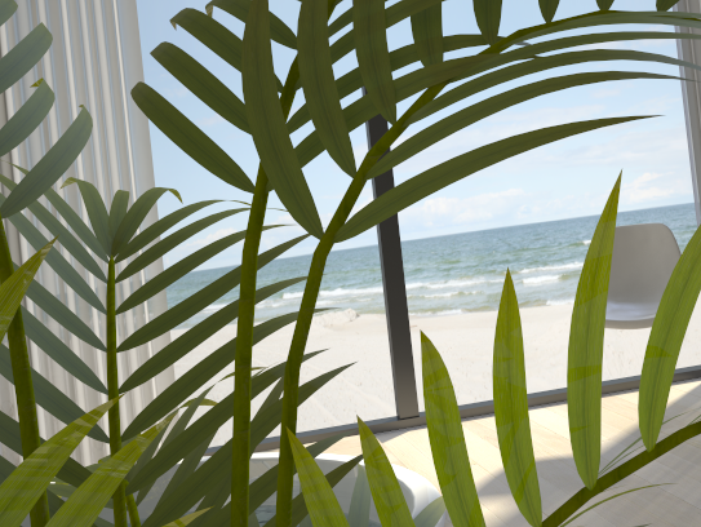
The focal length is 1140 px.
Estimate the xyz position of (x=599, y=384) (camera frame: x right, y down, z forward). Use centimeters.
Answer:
(11, 5, 51)

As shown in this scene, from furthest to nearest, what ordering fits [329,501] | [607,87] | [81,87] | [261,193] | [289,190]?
[607,87] → [81,87] → [261,193] → [289,190] → [329,501]

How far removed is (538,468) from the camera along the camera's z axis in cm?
360

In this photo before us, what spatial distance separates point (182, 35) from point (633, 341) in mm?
6959

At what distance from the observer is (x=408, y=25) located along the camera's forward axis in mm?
14598

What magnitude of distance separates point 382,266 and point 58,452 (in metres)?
3.99

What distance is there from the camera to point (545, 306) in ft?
48.7

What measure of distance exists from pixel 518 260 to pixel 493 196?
88 centimetres

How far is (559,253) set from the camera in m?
14.8

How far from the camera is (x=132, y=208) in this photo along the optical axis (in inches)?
35.6

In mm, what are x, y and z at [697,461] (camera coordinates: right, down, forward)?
(1042, 595, 3429)

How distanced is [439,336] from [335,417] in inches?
65.7

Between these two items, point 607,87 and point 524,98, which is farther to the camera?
point 607,87

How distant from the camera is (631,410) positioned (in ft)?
13.8

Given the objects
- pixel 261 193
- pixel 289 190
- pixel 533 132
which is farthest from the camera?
pixel 261 193

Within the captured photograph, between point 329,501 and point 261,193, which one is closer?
point 329,501

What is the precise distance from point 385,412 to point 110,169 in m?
11.2

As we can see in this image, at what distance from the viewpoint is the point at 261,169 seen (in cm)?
65

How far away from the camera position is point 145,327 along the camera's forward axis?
31.2 inches

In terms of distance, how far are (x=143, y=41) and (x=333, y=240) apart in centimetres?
1408

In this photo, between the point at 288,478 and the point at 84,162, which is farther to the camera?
the point at 84,162

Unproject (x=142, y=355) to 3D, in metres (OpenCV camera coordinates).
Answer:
(-0.72, 0.31, 4.12)

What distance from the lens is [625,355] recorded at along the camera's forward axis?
1481cm
